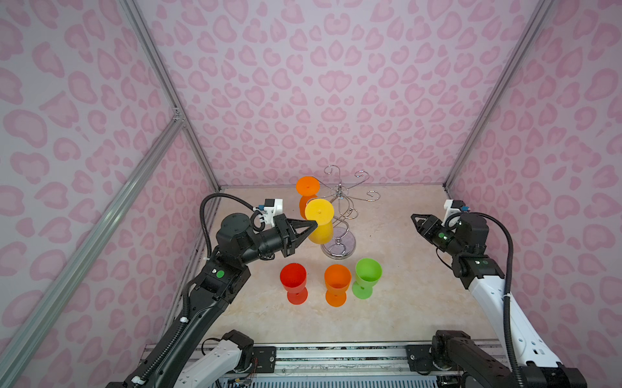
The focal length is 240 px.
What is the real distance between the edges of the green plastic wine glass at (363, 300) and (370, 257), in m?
0.197
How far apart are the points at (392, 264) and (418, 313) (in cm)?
19.0
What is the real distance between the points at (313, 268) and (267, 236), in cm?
45.1
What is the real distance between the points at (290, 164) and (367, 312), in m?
0.726
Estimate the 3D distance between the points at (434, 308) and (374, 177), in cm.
65.0
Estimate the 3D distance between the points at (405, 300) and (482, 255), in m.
0.367
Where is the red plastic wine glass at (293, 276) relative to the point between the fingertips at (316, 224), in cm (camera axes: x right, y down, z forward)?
-7.5, 18.3, 17.8
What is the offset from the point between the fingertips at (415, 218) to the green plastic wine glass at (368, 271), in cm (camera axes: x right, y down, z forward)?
-14.7, 18.4, 3.4
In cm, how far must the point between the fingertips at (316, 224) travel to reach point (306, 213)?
3.8
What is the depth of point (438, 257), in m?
0.677
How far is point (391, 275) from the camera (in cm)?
93.0
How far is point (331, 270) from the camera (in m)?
0.767
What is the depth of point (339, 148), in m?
1.102
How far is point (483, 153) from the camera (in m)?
1.014
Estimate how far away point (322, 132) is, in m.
1.040
